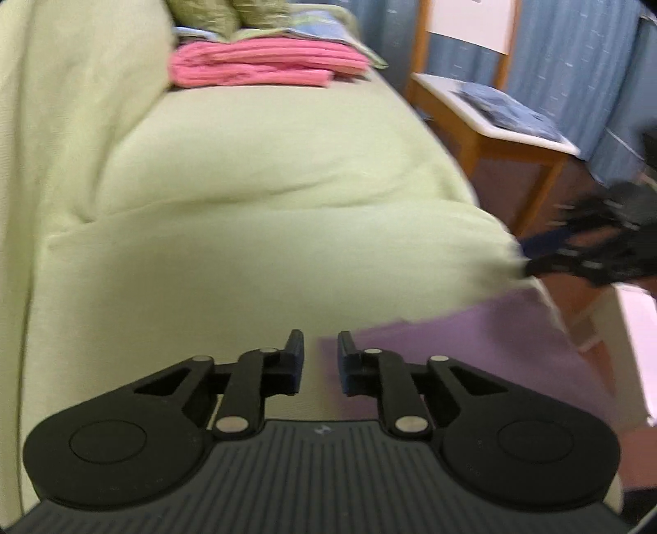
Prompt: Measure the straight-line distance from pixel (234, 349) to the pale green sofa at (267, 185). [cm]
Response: 21.0

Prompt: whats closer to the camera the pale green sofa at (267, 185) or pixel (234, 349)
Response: pixel (234, 349)

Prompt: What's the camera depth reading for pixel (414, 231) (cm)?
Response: 33.7

